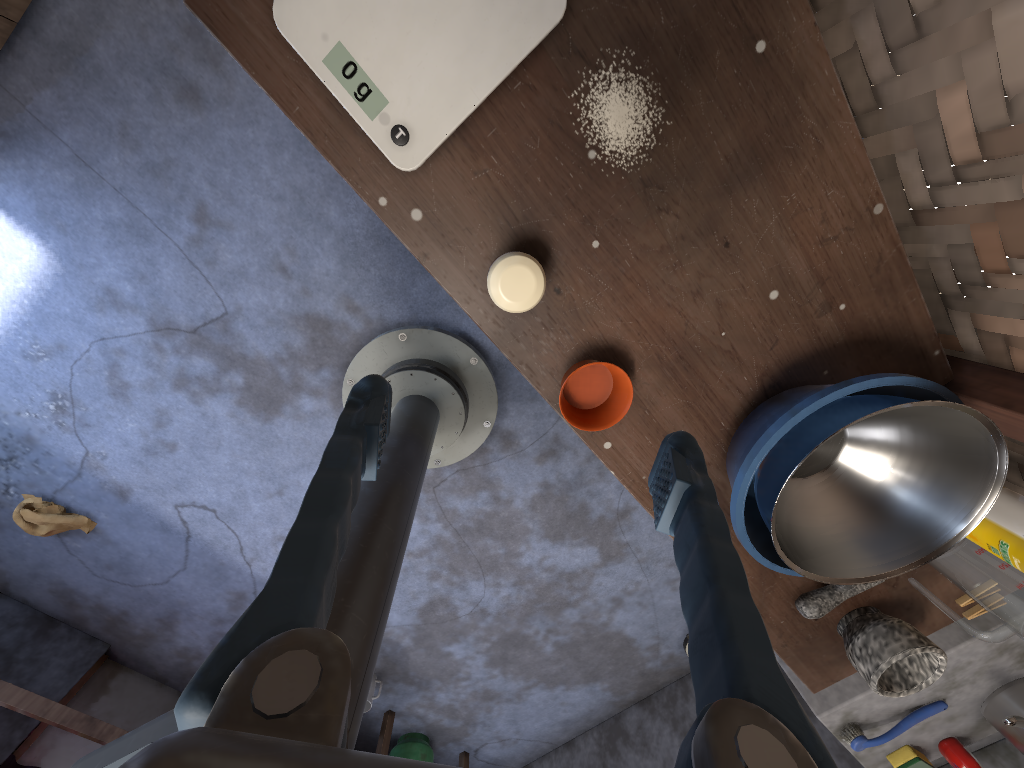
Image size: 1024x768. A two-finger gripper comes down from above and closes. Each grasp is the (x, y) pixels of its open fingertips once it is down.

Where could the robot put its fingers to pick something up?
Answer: [[485, 304], [544, 256]]

